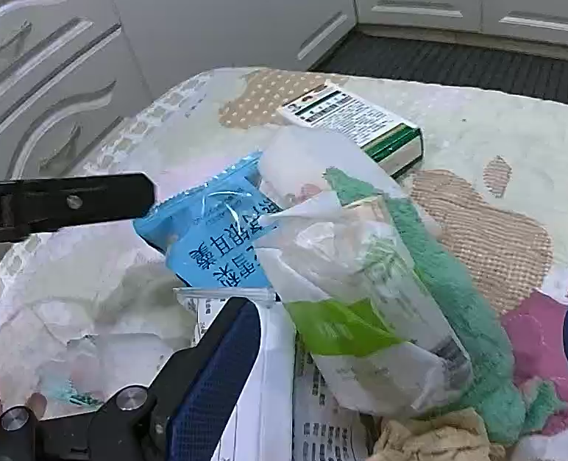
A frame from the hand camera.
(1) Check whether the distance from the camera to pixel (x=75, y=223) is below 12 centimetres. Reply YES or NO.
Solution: NO
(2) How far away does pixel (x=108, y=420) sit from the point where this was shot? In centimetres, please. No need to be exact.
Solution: approx. 8 centimetres
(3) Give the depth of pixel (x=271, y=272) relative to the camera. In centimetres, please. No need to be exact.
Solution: approx. 16 centimetres
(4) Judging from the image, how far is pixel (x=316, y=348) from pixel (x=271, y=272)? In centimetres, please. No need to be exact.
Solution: approx. 3 centimetres
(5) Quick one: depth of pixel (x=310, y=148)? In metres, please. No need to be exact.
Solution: approx. 0.22 metres
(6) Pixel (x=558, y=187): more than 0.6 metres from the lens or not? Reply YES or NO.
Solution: NO
